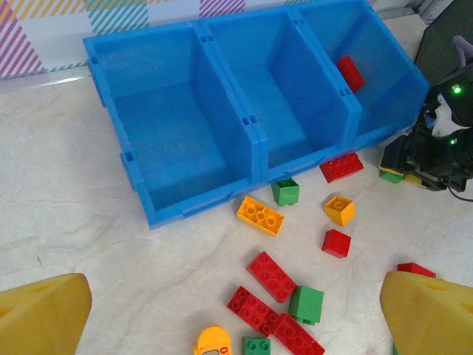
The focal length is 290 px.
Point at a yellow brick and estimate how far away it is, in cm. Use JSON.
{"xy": [259, 215], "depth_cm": 41.9}
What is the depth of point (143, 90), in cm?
46.2
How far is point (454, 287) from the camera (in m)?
0.076
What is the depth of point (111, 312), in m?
0.350
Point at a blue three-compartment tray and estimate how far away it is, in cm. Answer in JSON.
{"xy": [251, 140], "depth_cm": 34.5}
